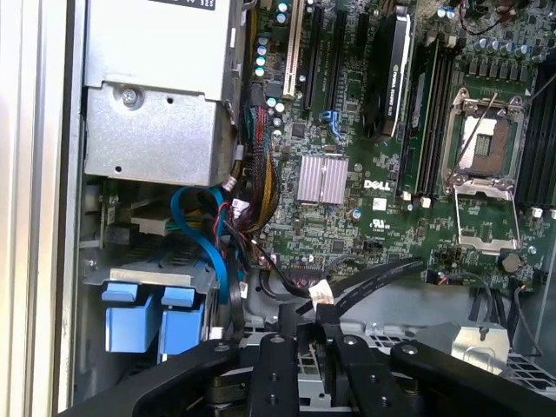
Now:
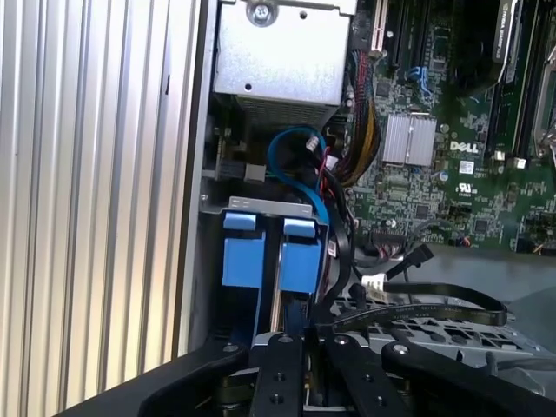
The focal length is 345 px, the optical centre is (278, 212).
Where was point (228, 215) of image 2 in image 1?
[109, 285]
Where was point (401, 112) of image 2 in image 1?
[317, 152]
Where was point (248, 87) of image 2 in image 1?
[118, 169]
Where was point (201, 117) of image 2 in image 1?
[69, 199]
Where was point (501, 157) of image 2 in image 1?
[408, 198]
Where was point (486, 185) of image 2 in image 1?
[398, 221]
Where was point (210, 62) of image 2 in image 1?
[77, 147]
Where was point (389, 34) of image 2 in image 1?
[301, 78]
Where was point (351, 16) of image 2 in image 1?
[217, 102]
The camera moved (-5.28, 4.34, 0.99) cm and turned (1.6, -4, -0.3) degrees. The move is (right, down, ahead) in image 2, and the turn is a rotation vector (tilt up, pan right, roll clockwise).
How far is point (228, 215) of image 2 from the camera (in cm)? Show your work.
Same point in image 1: (109, 285)
Lens distortion: small
Corrected for the turn = (109, 285) rotated by (-1.6, 4, 0.3) degrees = (137, 292)
Shift in x = 137 - 228 = -91 px
Pixels from centre = 137 - 278 = -141 px
Depth = (focal length * move right - pixels from centre * move ahead) / shift = (345 * (-5.28) - (-141) * 0.99) / (-91) = (-1821.6 - (-139.59)) / (-91) = -1682.01 / (-91) = 18.5 cm
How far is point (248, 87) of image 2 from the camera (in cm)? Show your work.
Same point in image 1: (118, 169)
Lens distortion: small
Corrected for the turn = (118, 169) rotated by (-1.6, 4, 0.3) degrees = (147, 179)
Shift in x = 147 - 248 = -101 px
Pixels from centre = 147 - 278 = -131 px
Depth = (focal length * move right - pixels from centre * move ahead) / shift = (345 * (-5.28) - (-131) * 0.99) / (-101) = (-1821.6 - (-129.69)) / (-101) = -1691.91 / (-101) = 16.8 cm
